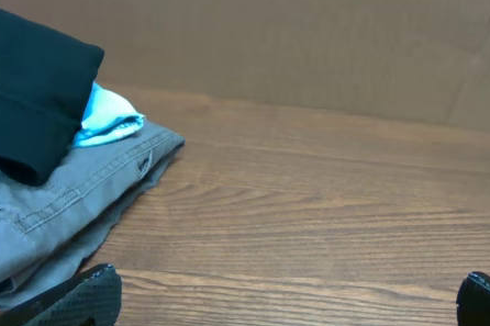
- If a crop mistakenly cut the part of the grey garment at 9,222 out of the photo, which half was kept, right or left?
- Right
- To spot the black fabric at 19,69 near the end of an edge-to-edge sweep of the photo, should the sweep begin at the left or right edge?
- Right
